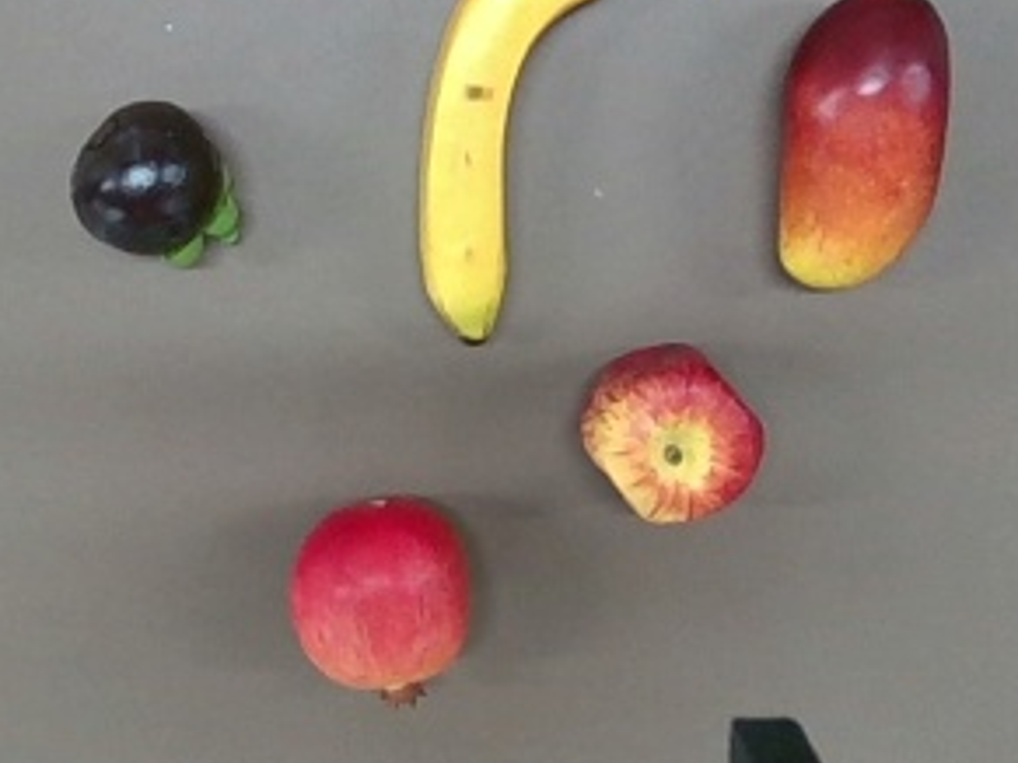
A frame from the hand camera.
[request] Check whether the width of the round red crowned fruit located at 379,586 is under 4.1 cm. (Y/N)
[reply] N.
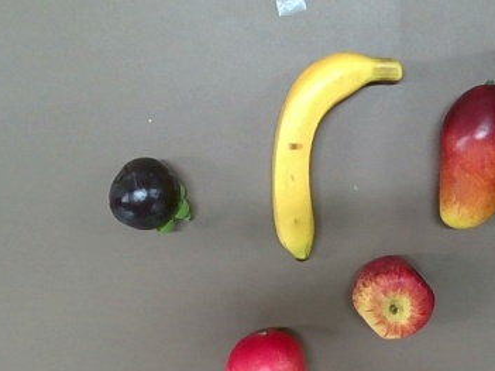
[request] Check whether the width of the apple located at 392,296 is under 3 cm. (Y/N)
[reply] N.
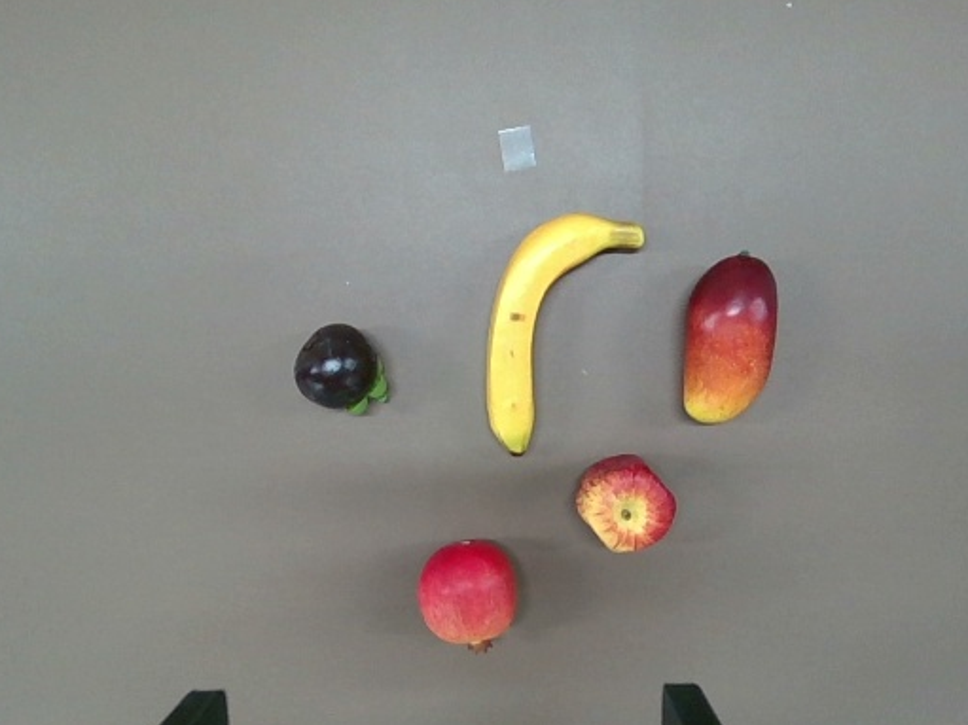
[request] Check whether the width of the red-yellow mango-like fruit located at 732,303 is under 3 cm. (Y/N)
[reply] N.
